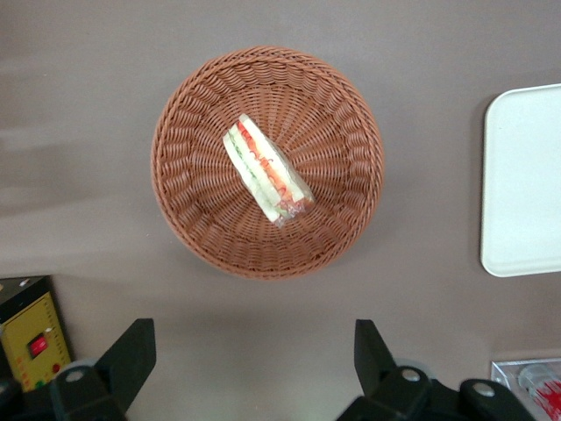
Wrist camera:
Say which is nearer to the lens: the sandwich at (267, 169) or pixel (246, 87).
The sandwich at (267, 169).
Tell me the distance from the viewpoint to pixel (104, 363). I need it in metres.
0.113 metres.
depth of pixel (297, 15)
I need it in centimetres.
42.6 centimetres.
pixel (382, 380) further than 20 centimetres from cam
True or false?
False.
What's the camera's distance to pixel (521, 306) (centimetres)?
52.7 centimetres.
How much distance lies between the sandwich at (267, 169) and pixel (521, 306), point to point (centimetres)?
46.0 centimetres.
